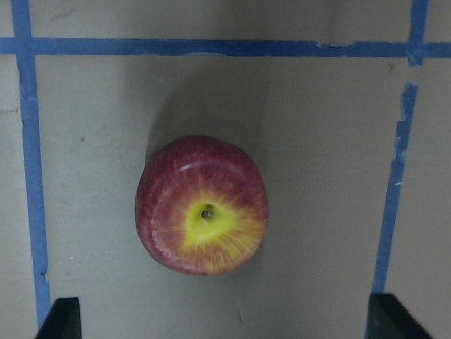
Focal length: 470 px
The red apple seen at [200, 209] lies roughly nine centimetres from the fingertips.
